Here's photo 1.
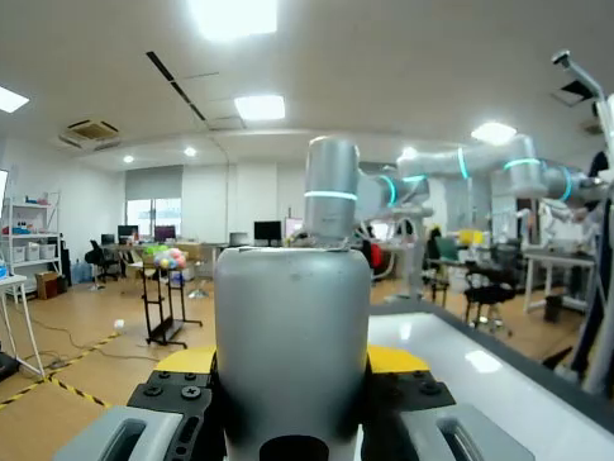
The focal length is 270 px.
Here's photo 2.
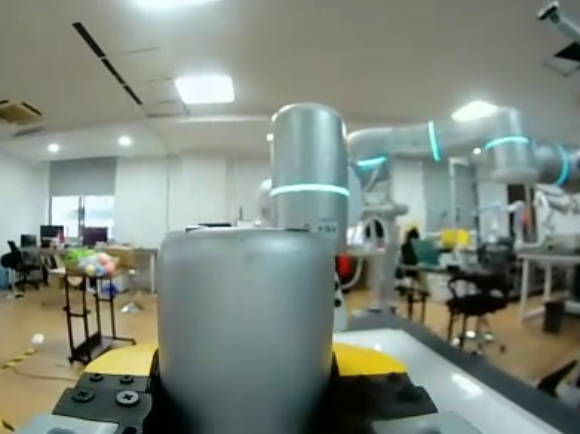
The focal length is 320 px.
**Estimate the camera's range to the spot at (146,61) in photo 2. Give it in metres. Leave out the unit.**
2.45

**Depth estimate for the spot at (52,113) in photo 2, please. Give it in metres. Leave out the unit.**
3.12

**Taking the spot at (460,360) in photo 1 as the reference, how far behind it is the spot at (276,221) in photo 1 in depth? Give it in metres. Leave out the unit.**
4.52

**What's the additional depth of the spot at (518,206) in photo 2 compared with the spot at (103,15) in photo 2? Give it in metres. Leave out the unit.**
2.69

